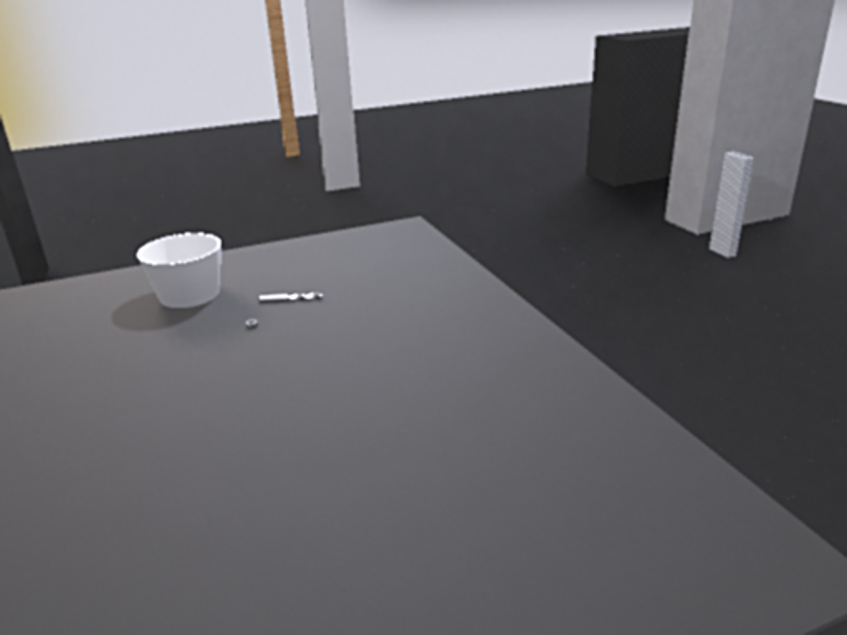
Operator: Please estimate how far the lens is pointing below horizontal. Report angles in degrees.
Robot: 28
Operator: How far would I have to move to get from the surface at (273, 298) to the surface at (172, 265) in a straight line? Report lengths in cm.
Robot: 14
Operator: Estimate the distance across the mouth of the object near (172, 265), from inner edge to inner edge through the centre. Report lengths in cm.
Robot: 11
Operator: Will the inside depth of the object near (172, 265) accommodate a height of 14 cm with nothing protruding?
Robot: No.
